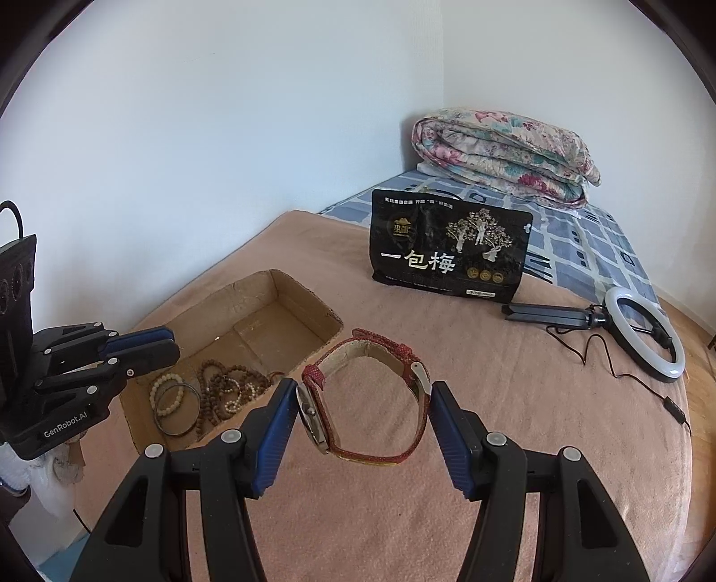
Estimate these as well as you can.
Now determine: the point at (270,506) or the point at (588,382), which is farther from the camera? As for the point at (270,506) and the point at (588,382), the farther away is the point at (588,382).
Find the distance between the point at (411,135) and the camera. The camera depth at the point at (411,135) is 98.6 cm.
Between the point at (270,506) and the point at (401,333), what's the distance? The Euclidean distance from the point at (270,506) to the point at (401,333) measures 26.2 cm.
Depth to the point at (401,333), please. The camera sees the point at (401,333) at a depth of 36.3 cm.
What's the camera's distance to the point at (464,103)? The distance between the lens and the point at (464,103) is 106.8 cm.
